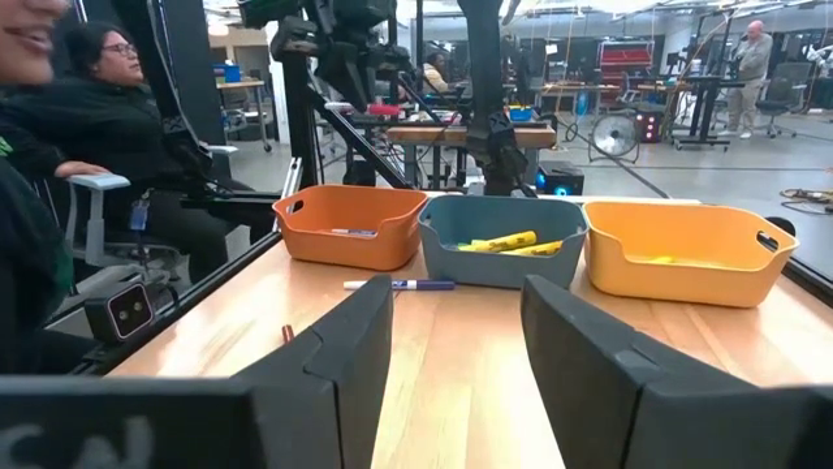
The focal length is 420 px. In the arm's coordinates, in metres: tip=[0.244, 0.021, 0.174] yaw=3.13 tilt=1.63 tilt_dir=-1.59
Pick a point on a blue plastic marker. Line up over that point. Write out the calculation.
Blue plastic marker: pixel (423, 285)
Spot straight below the gripper: below the picture
Gap right in the picture ≈ -0.005 m
Gap up in the picture ≈ 0.385 m
Picture right, in the arm's axes = (cos(yaw), sin(yaw)) = (cos(3.13), sin(3.13)) = (-1.000, 0.012)
Picture up, in the arm's axes = (-sin(yaw), cos(yaw)) = (-0.012, -1.000)
Move = gap right * picture right + gap up * picture up = -0.005 * (-1.000, 0.012) + 0.385 * (-0.012, -1.000) = (0.000, -0.385) m
Target = tip + move = (0.244, 0.021) + (0.000, -0.385) = (0.244, -0.364) m
Distance to move = sqrt(0.000^2 + (-0.385)^2) = 0.385 m
Lined up already (within 0.02 m)? 0.385 >= 0.02, so no
